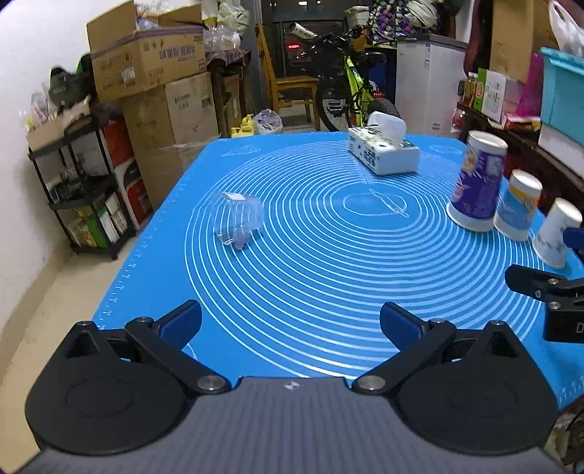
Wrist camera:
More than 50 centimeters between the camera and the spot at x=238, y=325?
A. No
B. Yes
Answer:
A
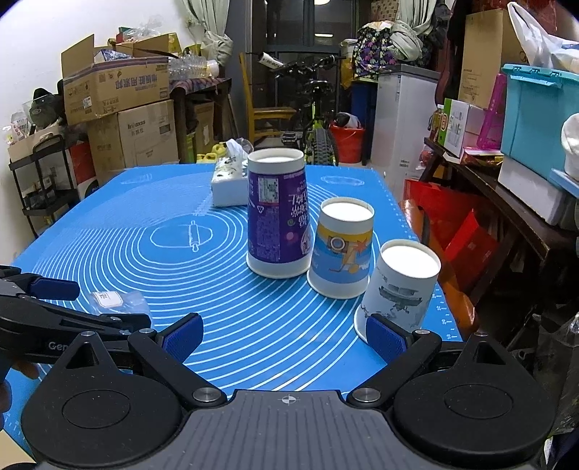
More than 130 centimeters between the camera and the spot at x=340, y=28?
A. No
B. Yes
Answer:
B
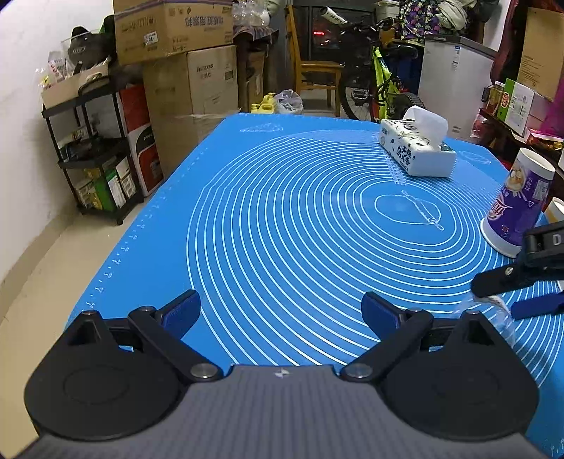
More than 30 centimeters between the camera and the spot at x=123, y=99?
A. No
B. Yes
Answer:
B
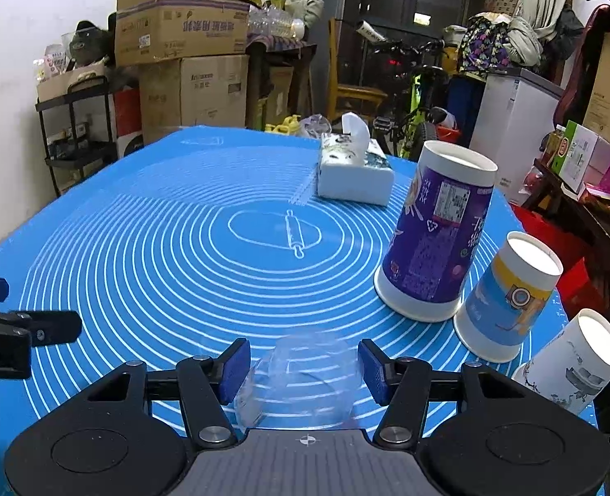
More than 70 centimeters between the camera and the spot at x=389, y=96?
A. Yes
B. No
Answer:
A
